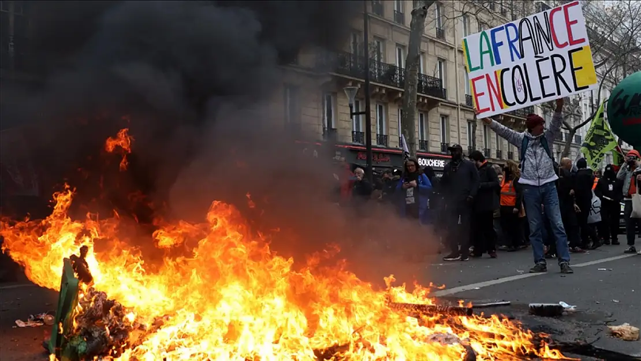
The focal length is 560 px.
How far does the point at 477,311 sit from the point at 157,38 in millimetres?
3081

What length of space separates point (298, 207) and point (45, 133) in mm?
2007

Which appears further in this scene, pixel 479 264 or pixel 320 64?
pixel 479 264

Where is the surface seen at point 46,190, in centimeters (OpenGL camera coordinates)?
(-229, -9, -470)

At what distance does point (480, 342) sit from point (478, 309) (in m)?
1.02

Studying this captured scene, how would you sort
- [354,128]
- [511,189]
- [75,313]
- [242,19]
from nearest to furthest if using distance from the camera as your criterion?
1. [75,313]
2. [242,19]
3. [354,128]
4. [511,189]

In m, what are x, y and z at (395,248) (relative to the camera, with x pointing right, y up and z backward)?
(0.81, -0.72, -6.02)

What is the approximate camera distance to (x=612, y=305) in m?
4.35

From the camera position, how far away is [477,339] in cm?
327

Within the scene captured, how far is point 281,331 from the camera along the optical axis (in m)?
3.22

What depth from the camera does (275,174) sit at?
4.22 meters

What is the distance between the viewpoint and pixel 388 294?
4062 millimetres

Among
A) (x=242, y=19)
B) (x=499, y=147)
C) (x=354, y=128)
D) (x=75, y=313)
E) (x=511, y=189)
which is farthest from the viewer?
(x=499, y=147)

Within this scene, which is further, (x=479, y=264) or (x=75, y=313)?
(x=479, y=264)

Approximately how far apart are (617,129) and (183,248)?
5.42m

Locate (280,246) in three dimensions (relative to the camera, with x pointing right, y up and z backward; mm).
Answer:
(-298, -489, -4172)

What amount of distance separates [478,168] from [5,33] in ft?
22.2

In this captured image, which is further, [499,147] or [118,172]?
[499,147]

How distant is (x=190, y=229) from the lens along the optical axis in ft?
13.4

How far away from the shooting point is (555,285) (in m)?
5.36

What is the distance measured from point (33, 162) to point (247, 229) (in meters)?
2.05

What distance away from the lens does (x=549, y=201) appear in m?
6.27

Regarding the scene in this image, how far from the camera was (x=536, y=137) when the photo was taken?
630 centimetres
